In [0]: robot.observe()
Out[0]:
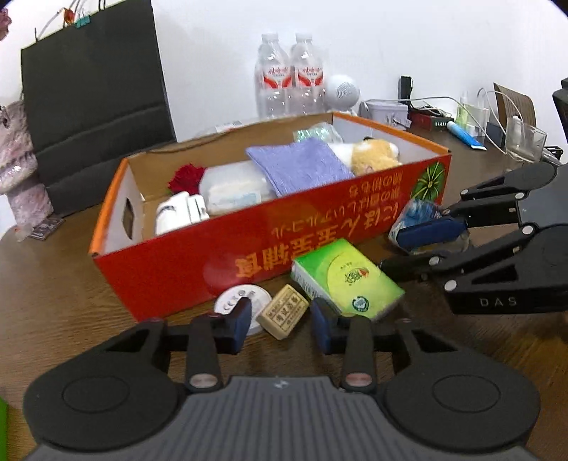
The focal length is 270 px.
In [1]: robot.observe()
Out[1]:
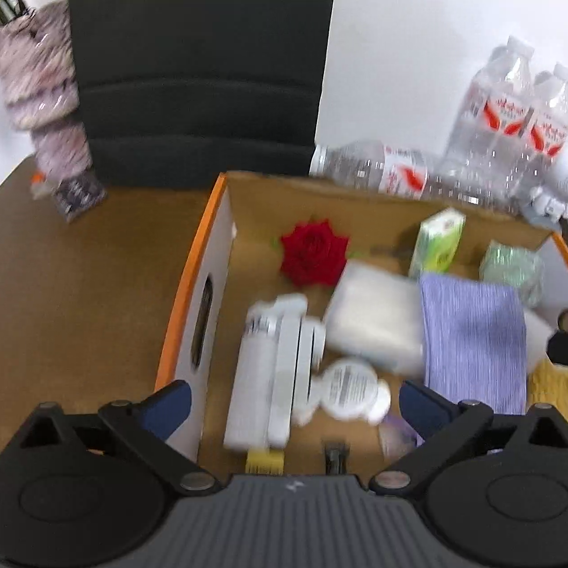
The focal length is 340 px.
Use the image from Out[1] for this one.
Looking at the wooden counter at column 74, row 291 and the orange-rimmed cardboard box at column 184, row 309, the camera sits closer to the orange-rimmed cardboard box.
